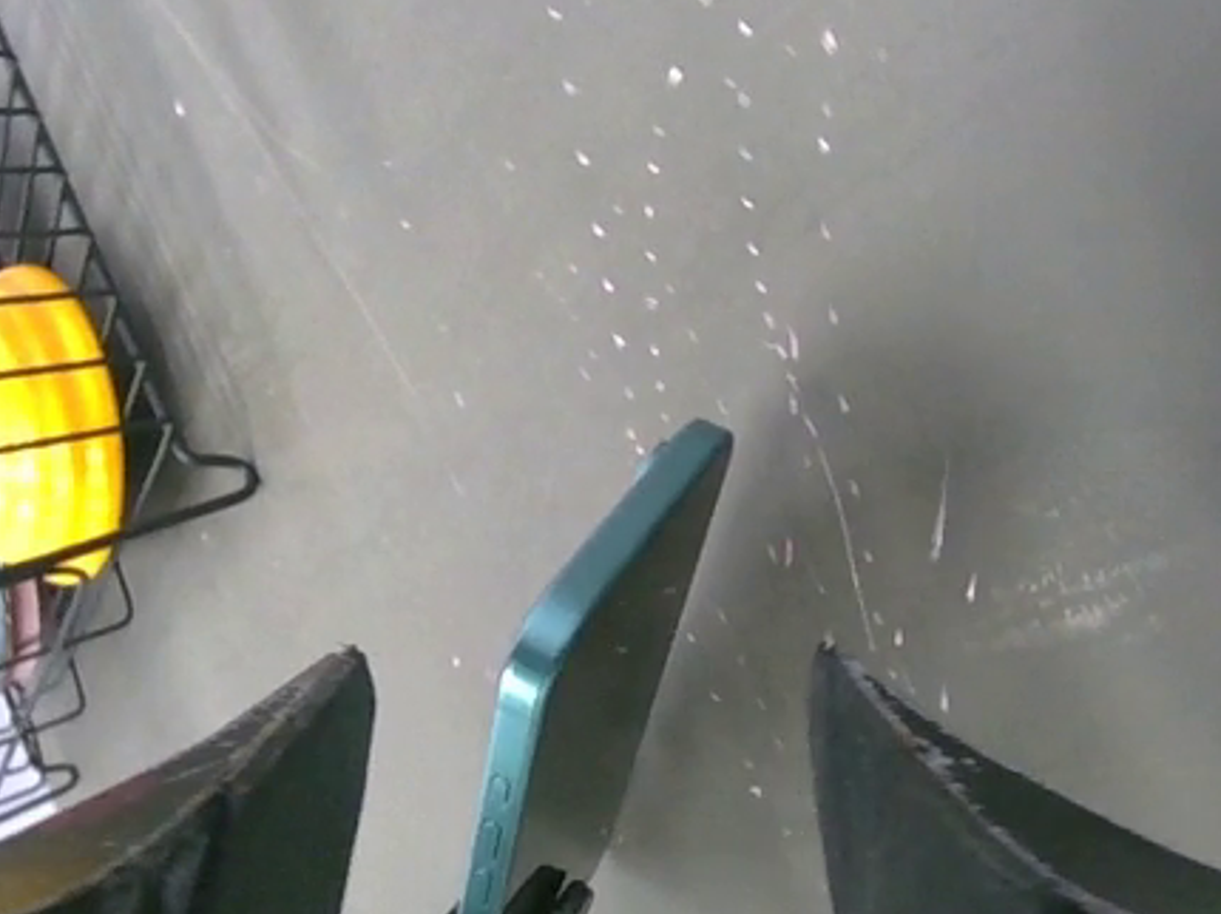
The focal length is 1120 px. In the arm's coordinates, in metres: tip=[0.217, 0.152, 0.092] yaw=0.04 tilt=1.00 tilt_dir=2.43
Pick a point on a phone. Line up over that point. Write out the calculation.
Phone: at (583, 671)
Going straight down, the gripper lands at: (917, 567)
Gap right in the picture ≈ -0.020 m
Gap up in the picture ≈ -0.009 m
Picture right, in the arm's axes = (cos(yaw), sin(yaw)) = (cos(0.04), sin(0.04)) = (0.999, 0.040)
Picture up, in the arm's axes = (-sin(yaw), cos(yaw)) = (-0.040, 0.999)
Move = gap right × picture right + gap up × picture up = -0.020 × (0.999, 0.040) + (-0.009) × (-0.040, 0.999) = (-0.020, -0.010) m
Target = tip + move = (0.217, 0.152) + (-0.020, -0.010) = (0.197, 0.142) m
Distance to move = √((-0.020)² + (-0.010)²) = 0.022 m
Already lined up (within 0.02 m)? 0.022 ≥ 0.02, so no
